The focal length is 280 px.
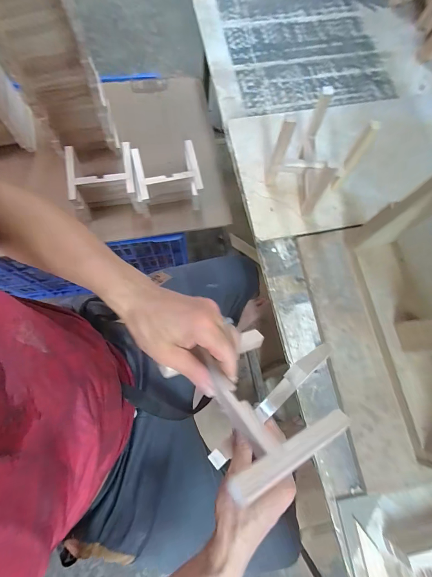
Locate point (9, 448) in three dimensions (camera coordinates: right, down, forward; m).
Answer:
(-0.145, 0.112, 0.195)

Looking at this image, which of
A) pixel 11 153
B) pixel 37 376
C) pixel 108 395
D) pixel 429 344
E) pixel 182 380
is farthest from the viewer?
pixel 11 153

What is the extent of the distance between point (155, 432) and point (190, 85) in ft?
3.20

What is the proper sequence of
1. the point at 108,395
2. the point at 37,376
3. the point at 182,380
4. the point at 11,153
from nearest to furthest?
the point at 37,376
the point at 108,395
the point at 182,380
the point at 11,153

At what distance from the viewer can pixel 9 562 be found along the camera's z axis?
175 mm

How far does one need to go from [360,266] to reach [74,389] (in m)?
0.50

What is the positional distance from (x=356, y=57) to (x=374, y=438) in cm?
85.1

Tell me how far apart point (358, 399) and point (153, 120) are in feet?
3.26

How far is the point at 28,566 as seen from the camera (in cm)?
19.2

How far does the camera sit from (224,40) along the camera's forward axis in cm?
68.9

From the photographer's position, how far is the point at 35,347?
0.25m

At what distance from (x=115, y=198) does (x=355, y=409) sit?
2.396 feet

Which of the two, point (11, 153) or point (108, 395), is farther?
point (11, 153)

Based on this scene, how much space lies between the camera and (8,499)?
0.18m

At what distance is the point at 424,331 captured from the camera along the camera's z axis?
424 mm

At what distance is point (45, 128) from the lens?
2.299 ft

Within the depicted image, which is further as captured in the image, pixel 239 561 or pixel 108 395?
pixel 108 395

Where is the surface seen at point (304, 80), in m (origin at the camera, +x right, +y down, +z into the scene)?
(0.209, -0.495, 0.663)

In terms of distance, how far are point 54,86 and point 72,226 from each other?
0.54 metres

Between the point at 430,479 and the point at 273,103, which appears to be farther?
the point at 273,103

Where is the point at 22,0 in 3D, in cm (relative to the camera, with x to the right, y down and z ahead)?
(-34.6, -51.4, 49.8)

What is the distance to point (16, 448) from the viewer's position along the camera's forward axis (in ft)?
0.66

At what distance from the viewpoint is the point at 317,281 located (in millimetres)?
531
